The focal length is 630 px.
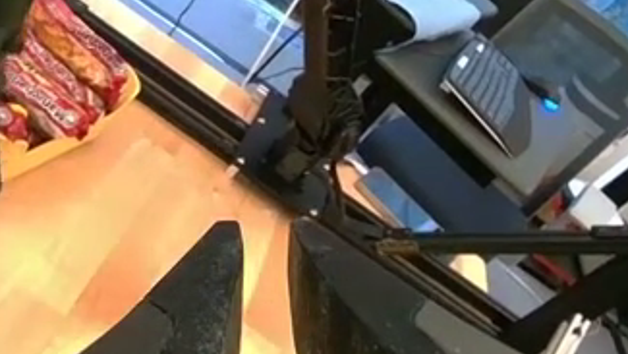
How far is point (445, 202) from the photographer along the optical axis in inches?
68.22

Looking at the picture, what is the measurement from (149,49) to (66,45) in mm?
272

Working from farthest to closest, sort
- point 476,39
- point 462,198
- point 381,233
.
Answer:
point 462,198
point 476,39
point 381,233

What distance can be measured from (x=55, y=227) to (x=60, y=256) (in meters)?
0.032

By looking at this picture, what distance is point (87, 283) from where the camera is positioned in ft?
1.710

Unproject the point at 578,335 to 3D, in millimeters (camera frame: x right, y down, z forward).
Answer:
(302, 183, 810)

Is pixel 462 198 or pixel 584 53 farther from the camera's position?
pixel 584 53

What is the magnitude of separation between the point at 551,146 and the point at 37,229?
1134mm

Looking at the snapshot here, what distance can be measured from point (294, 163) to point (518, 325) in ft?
1.147

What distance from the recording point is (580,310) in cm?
80.4

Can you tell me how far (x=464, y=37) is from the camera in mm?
1425

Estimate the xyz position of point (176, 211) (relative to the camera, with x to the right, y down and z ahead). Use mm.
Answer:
(-147, 37, 653)

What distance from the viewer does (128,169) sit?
64.8cm

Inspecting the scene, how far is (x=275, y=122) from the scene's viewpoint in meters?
0.841

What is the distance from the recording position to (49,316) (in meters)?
0.477

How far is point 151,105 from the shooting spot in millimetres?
745

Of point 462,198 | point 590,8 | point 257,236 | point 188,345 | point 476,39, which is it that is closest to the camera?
point 188,345

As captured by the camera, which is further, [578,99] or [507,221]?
[578,99]

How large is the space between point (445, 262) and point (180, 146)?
39.8 cm

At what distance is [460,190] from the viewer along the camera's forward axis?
1.794 m

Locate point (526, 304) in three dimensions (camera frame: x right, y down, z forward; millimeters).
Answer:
(273, 166, 900)

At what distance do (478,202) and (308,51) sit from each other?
1281mm

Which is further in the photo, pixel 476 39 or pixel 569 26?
pixel 569 26
